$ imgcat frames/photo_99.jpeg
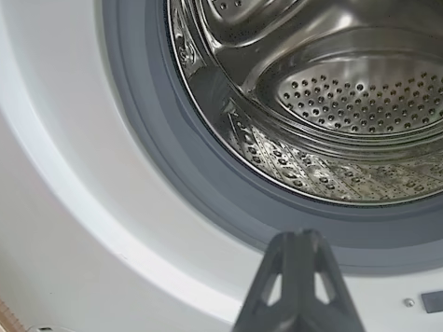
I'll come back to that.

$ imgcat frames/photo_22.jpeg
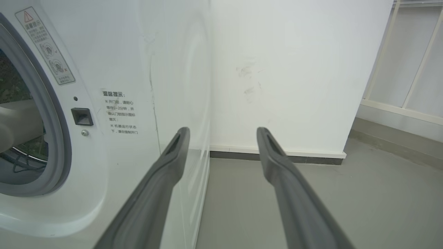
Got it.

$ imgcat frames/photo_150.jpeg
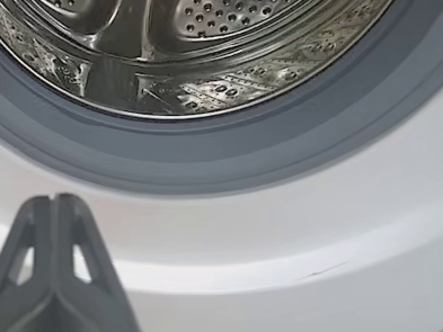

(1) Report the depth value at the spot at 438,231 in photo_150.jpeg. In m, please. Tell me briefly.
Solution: 0.403 m.
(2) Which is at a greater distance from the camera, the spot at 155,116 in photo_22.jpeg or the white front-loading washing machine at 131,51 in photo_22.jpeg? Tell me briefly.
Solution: Probably the spot at 155,116 in photo_22.jpeg.
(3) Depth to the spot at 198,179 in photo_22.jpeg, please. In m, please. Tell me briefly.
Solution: Estimated at 0.507 m.
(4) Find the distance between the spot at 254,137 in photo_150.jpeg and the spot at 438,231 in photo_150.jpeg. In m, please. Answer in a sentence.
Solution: They're about 0.130 m apart.
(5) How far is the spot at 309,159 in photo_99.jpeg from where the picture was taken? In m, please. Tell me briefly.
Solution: Somewhere near 0.720 m.
